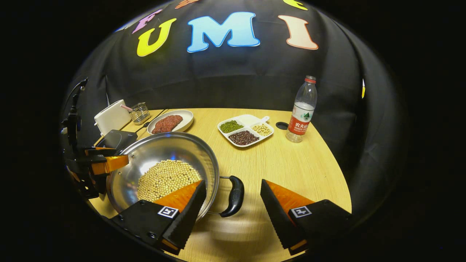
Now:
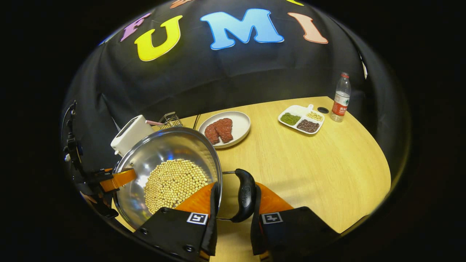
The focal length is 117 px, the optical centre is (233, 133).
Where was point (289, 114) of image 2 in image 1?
[235, 122]
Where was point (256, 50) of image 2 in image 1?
[228, 54]
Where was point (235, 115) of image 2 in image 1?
[187, 114]
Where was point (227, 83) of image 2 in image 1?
[194, 85]
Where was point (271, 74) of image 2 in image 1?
[237, 79]
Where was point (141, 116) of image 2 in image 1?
[122, 100]
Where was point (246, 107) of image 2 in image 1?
[205, 110]
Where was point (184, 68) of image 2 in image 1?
[164, 66]
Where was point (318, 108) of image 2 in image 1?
[277, 123]
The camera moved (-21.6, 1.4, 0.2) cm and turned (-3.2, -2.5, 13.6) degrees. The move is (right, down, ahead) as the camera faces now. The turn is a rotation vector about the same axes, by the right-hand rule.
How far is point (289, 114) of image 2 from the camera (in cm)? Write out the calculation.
Match in image 1: (235, 122)
Lens distortion: too large to triangulate
Depth ≈ 42.6 cm
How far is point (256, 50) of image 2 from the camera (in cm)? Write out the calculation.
Match in image 1: (228, 54)
Lens distortion: too large to triangulate
Depth ≈ 40.3 cm
